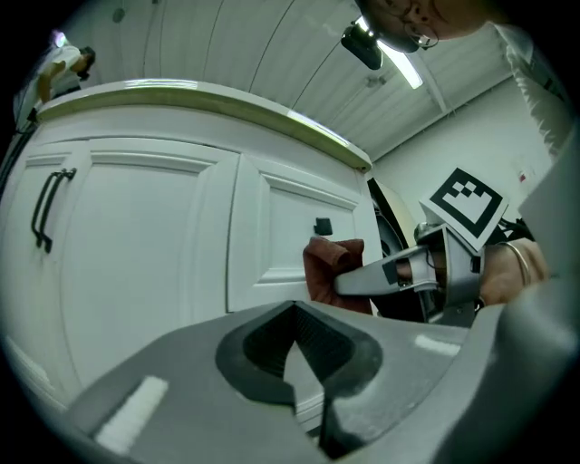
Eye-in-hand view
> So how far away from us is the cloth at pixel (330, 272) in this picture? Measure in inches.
The estimated depth of the cloth at pixel (330, 272) from the camera is 6.5 inches.
